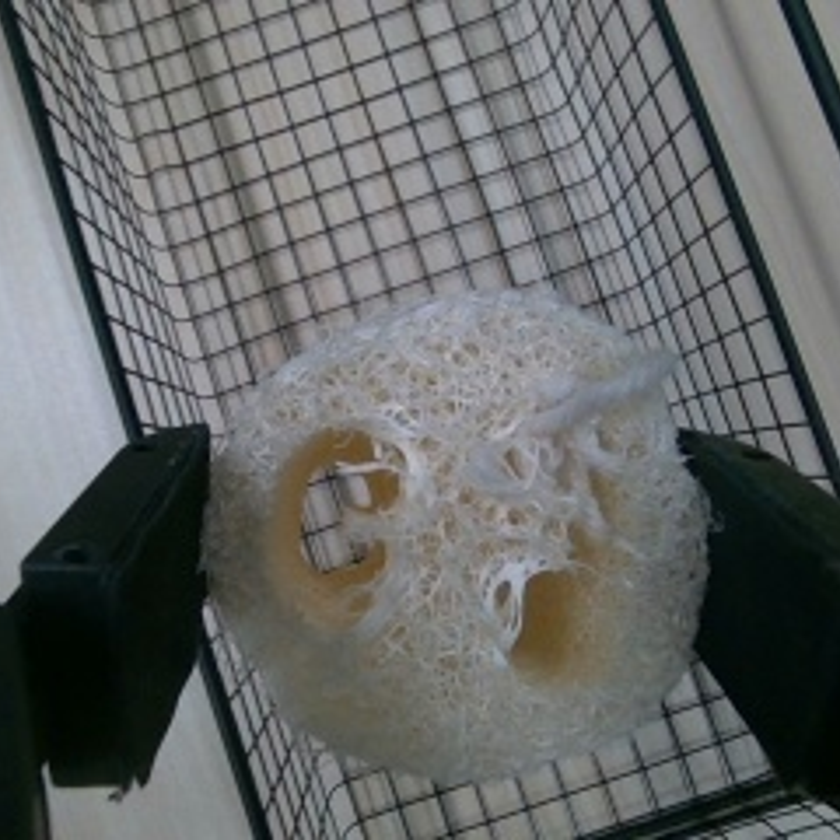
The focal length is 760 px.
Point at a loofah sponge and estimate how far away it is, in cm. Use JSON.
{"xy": [470, 656], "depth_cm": 8.3}
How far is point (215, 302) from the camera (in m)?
0.253
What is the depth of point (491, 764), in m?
0.085
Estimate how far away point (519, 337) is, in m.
0.085
